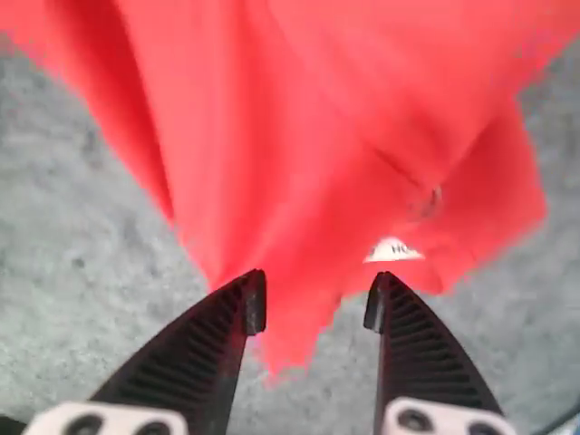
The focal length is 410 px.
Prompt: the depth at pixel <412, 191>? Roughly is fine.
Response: 16 cm

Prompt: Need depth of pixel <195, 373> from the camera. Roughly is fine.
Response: 9 cm

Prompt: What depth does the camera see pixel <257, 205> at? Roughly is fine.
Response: 17 cm

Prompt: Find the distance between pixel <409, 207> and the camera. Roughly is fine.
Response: 16 cm

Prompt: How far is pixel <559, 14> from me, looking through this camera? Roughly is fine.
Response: 13 cm

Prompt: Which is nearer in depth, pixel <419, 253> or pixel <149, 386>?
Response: pixel <149, 386>

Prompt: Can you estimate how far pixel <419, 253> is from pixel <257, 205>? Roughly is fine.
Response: 7 cm

